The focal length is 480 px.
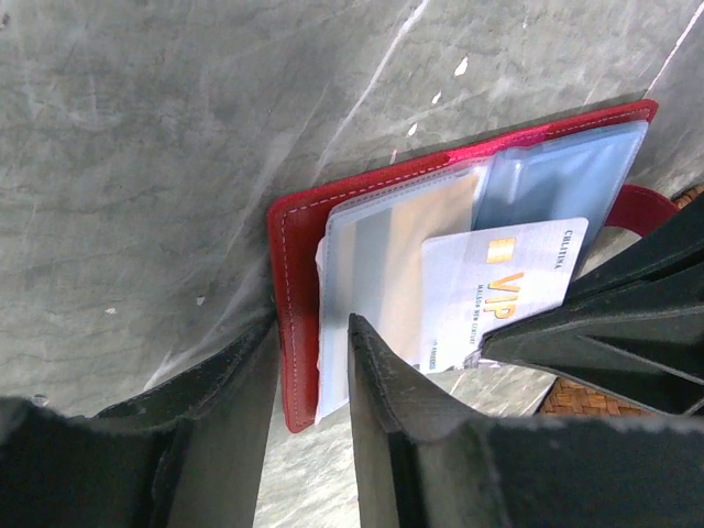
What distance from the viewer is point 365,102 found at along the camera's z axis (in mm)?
120

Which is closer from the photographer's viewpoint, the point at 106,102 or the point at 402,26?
the point at 106,102

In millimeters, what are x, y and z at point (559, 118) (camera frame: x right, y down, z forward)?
(72, -50, 167)

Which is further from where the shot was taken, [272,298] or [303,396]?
[303,396]

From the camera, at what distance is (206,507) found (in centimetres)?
6.6

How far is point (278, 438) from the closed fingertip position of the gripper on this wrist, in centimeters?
7.1

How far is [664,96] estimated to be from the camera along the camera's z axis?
0.20 metres

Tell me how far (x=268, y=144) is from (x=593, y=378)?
16.4 cm

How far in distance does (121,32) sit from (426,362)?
158mm

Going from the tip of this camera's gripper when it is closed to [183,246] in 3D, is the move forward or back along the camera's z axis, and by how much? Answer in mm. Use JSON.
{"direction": "back", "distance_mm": 33}

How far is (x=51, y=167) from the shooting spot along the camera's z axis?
0.294ft

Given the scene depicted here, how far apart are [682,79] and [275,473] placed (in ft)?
0.77

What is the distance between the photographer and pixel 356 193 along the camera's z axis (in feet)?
0.44

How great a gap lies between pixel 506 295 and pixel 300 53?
0.398 ft

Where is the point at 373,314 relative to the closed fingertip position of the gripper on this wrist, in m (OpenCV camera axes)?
(0.021, -0.001, 0.013)

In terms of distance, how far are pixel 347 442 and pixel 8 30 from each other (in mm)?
204

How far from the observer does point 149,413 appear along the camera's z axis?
7.1 centimetres

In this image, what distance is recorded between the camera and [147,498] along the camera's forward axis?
0.05 metres

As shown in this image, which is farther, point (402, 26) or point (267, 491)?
point (267, 491)

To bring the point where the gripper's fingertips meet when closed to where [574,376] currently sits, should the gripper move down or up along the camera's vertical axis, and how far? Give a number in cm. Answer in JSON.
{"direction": "down", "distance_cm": 2.8}

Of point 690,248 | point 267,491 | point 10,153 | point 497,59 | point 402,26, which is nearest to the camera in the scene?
point 10,153

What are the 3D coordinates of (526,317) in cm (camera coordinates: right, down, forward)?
(6.9, 2.1, 19.2)

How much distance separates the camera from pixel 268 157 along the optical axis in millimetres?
115

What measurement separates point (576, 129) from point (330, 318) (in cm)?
11.0

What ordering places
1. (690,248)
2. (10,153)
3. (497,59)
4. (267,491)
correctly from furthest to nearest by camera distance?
1. (267,491)
2. (690,248)
3. (497,59)
4. (10,153)

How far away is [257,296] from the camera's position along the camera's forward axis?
0.14 m

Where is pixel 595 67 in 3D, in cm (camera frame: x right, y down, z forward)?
(8.1, -6.5, 16.1)
